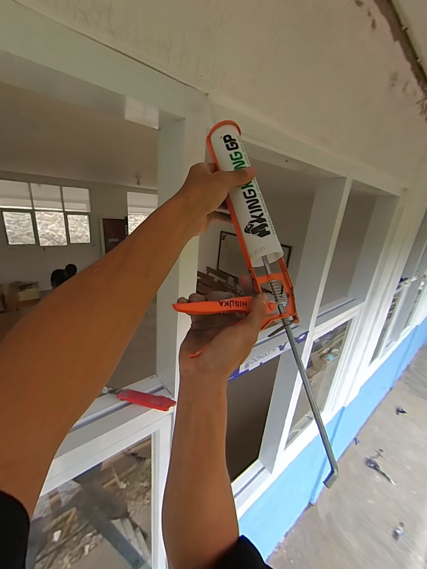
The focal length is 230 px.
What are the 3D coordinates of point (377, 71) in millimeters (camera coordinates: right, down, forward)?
(448, -581, 623)

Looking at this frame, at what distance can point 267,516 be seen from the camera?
1848mm

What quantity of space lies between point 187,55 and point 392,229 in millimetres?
1227

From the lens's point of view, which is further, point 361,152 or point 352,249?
point 352,249

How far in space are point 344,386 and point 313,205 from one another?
1319mm

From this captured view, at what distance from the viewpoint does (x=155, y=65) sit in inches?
12.51

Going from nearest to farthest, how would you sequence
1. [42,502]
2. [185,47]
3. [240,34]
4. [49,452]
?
[49,452], [185,47], [240,34], [42,502]

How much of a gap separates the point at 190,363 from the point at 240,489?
145.1 centimetres

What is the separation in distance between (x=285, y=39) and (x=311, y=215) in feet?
1.723

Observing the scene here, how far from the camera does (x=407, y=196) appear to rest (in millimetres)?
1095

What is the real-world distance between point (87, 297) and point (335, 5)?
75.0 cm

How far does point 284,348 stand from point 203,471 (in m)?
0.645

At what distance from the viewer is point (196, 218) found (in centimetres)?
27.1

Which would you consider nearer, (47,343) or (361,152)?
(47,343)

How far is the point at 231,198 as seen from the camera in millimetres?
326

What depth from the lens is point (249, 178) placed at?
0.313 metres

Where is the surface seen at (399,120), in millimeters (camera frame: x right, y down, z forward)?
(681, -601, 835)

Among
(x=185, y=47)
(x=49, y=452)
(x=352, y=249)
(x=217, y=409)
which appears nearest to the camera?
(x=49, y=452)

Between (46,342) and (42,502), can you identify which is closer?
(46,342)

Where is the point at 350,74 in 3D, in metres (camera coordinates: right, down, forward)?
(0.339, -0.518, 0.563)

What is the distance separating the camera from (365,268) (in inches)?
48.87

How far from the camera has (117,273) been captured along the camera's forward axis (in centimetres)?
19.7

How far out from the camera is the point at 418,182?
105.9cm
